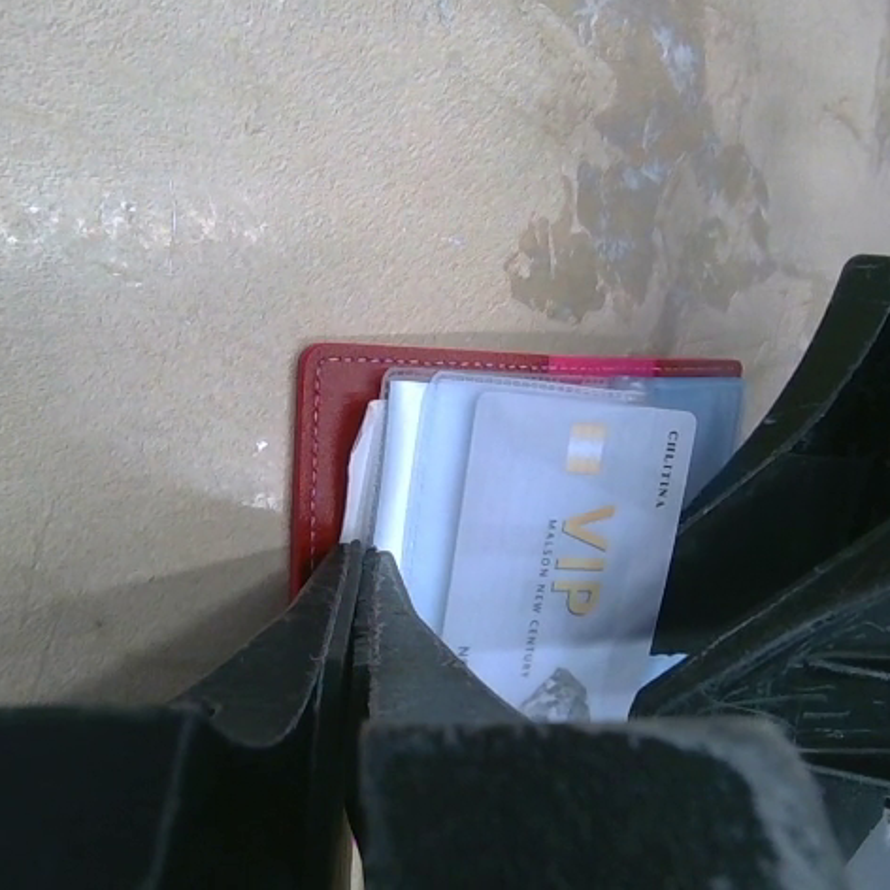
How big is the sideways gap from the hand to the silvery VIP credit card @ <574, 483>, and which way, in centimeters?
4.6 centimeters to the right
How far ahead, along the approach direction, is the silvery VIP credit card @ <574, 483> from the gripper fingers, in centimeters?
~1.8 centimeters
